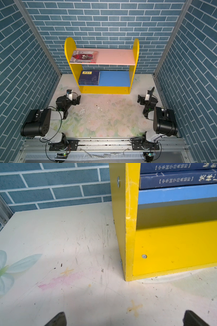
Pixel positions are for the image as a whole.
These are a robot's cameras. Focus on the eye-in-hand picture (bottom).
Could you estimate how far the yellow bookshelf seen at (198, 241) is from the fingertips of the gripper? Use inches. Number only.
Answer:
9.0
